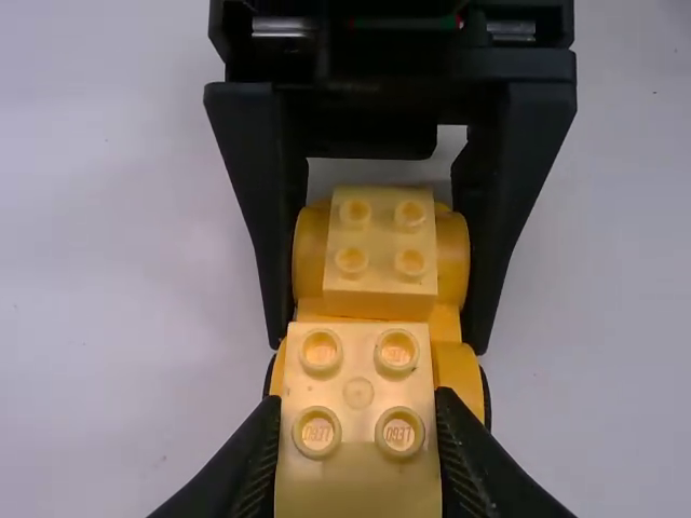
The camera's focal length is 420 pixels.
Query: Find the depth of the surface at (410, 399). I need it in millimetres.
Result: ~86 millimeters
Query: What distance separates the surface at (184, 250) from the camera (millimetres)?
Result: ~176 millimeters
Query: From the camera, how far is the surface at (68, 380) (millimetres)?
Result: ~148 millimeters
